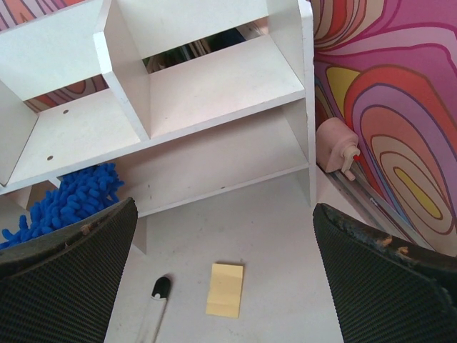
1. can u tell if the pink bottle is left or right of gripper
Right.
2. Would lining up on the marker mean heading right? (yes/no)
No.
3. Determine how far the end effector tips are from the yellow note.
33.4cm.
